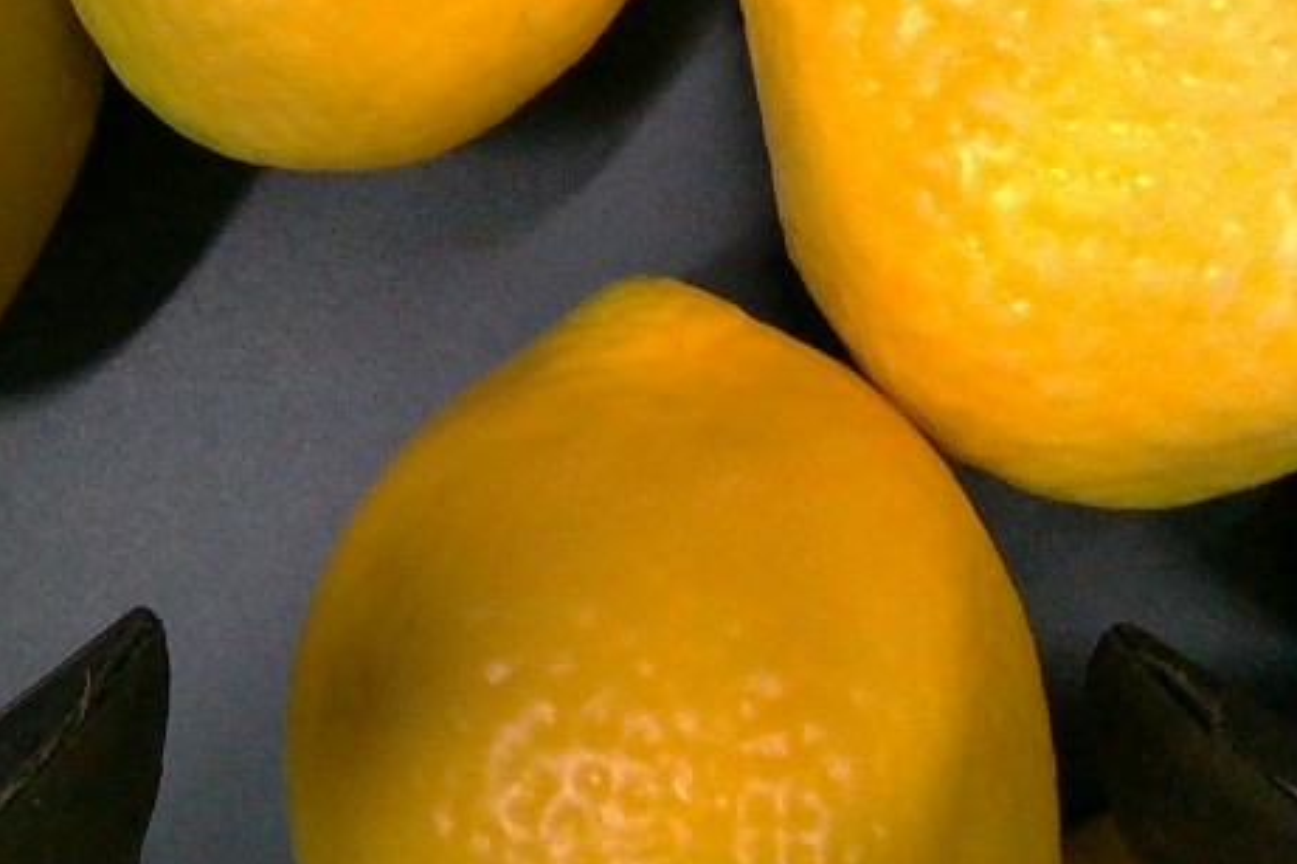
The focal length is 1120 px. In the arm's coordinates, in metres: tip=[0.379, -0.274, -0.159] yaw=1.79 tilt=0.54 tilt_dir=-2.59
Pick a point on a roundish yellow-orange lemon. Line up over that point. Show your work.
Roundish yellow-orange lemon: at (673, 702)
Spot straight below the gripper: (623, 658)
Offset right in the image ≈ 0.006 m
Offset up in the image ≈ 0.004 m
Image right, in the arm's axes = (cos(yaw), sin(yaw)) = (cos(1.79), sin(1.79)) = (-0.217, 0.976)
Image up, in the arm's axes = (-sin(yaw), cos(yaw)) = (-0.976, -0.217)
Move = offset right · image right + offset up · image up = 0.006 · (-0.217, 0.976) + 0.004 · (-0.976, -0.217) = (-0.005, 0.005) m
Goal = tip + move = (0.379, -0.274) + (-0.005, 0.005) = (0.374, -0.269) m
Length of the move = √((-0.005)² + 0.005²) = 0.007 m
Lined up before moving (within 0.02 m)? 0.007 < 0.02, so yes
